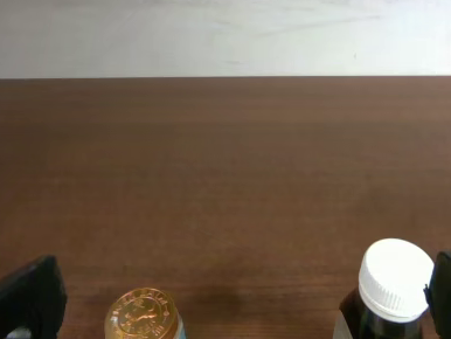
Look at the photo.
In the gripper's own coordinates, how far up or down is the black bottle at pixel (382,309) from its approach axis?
down: 2.4 inches
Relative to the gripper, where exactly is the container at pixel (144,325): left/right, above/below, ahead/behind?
left: 2.2 inches, then down: 4.1 inches, then forward: 2.6 inches
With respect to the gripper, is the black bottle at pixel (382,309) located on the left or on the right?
right
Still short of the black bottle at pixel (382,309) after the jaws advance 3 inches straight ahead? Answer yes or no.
no
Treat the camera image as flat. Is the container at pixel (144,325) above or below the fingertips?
below
